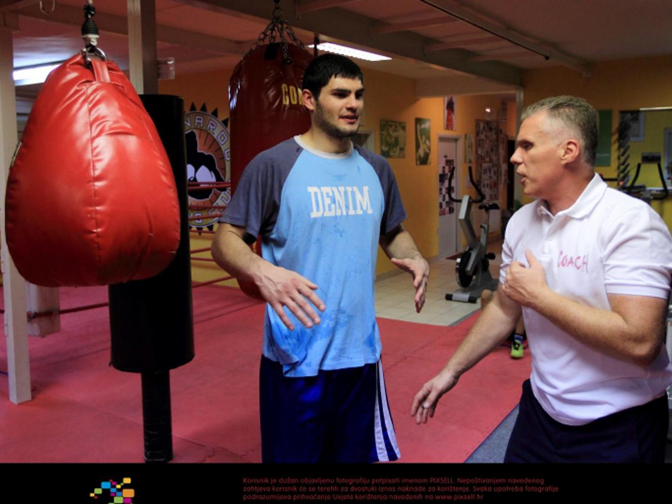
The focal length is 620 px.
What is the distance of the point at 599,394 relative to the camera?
153 cm

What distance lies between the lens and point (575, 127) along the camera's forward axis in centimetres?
154

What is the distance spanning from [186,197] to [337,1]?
5.94 feet

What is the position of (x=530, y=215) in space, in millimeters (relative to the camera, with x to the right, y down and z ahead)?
(539, -101, 1724)

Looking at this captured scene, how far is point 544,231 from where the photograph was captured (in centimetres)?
164

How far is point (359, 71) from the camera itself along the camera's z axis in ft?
6.64

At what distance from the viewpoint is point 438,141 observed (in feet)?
32.8

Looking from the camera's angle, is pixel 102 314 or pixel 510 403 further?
pixel 102 314

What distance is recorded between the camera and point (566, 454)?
5.22ft

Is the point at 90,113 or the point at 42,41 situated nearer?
the point at 90,113

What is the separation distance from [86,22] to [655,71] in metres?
7.79

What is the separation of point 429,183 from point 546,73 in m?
2.31

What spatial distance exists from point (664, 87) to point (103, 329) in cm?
705

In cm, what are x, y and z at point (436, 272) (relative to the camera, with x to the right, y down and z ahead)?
(145, 29, 897)

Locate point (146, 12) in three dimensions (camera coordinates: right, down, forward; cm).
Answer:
(-90, -114, 293)

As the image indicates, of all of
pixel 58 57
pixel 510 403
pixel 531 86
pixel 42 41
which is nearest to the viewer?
pixel 510 403

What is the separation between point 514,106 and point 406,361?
30.2 ft

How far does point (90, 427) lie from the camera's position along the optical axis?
3598 millimetres

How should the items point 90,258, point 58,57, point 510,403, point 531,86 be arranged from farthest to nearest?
point 531,86
point 58,57
point 510,403
point 90,258

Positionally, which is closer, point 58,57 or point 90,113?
point 90,113

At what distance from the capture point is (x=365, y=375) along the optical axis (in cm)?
208

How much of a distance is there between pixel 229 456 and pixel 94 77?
2.29 meters

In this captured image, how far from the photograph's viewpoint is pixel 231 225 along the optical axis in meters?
1.90
